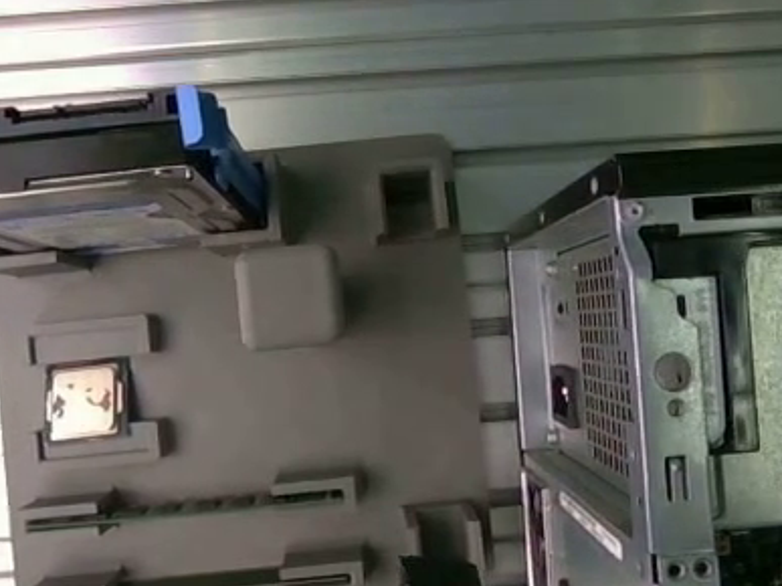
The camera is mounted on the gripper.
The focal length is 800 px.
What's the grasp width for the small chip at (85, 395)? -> 3.3 cm
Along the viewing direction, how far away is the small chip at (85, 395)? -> 35.6 cm
